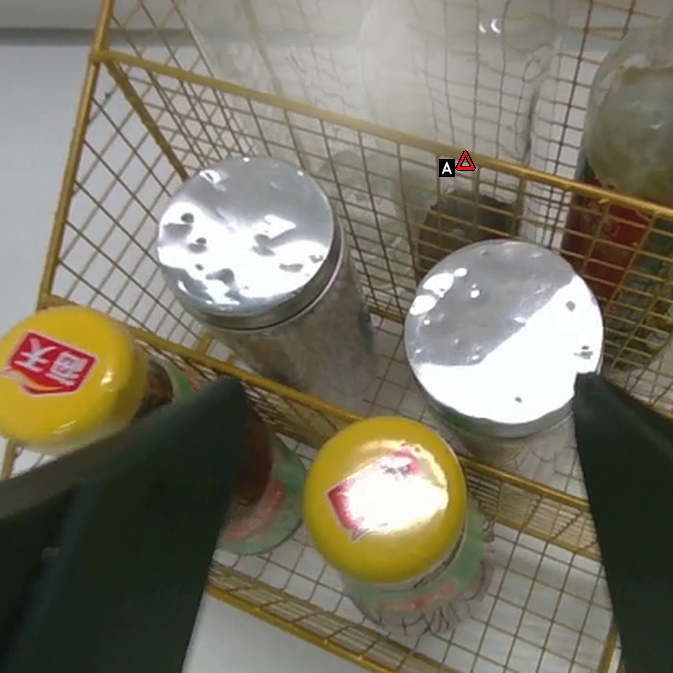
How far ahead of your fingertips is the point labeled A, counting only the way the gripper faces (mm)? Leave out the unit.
72
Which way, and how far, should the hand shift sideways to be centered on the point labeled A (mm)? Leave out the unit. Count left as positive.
-16
